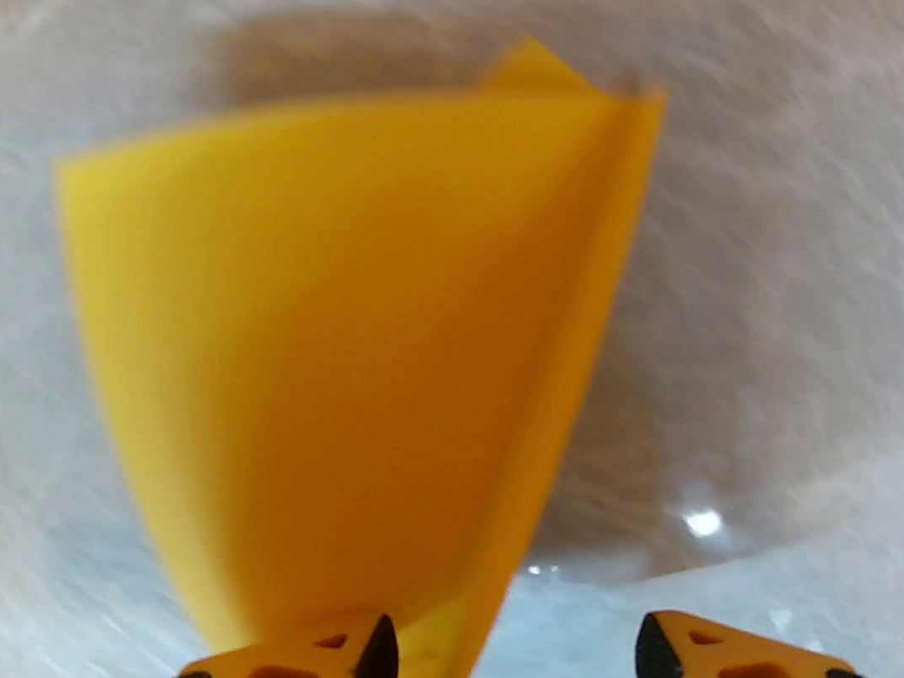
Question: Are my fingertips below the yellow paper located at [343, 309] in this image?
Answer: Yes.

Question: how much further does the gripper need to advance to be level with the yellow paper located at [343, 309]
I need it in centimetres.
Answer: About 2.0 cm, forward only.

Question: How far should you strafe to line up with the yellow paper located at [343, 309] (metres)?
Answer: Roughly 0.027 m to the left for the yellow paper located at [343, 309].

